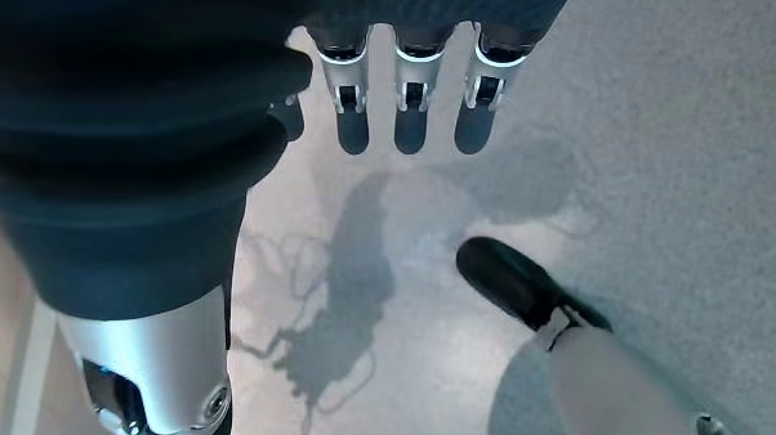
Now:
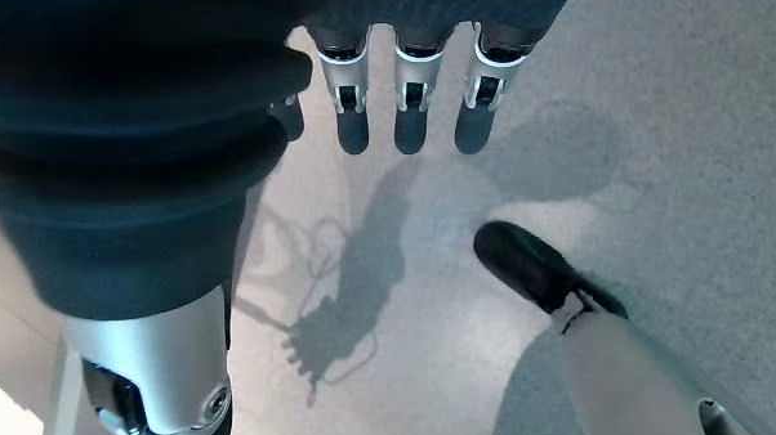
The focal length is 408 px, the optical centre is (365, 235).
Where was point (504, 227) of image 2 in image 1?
[487, 242]
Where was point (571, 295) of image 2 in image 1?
[557, 311]
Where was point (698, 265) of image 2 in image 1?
[679, 278]
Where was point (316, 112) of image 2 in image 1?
hidden
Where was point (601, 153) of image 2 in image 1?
[579, 168]
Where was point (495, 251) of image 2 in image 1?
[479, 267]
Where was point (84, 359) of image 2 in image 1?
on the gripper
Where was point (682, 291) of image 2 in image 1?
[665, 304]
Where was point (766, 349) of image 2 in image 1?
[751, 360]
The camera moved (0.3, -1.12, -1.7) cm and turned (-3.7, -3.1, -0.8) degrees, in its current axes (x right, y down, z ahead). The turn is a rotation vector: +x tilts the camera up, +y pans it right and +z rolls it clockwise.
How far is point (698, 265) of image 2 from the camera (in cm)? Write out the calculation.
In image 1: (679, 278)
Lens distortion: small
With the camera's turn undone = (679, 278) rotated by (3.7, 3.1, 0.8) degrees = (713, 258)
Disparity in x = 713 - 698 = 15 px
Pixels from centre = 713 - 365 = 348 px
Depth = (focal length * move right - pixels from centre * move ahead) / disparity = (408 * 0.3 - 348 * (-1.7)) / 15 = (122.4 - (-591.6)) / 15 = 714 / 15 = 47.6 cm
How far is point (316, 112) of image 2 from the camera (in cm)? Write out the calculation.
In image 1: hidden, so can't triangulate
Estimated depth ~ 62.8 cm
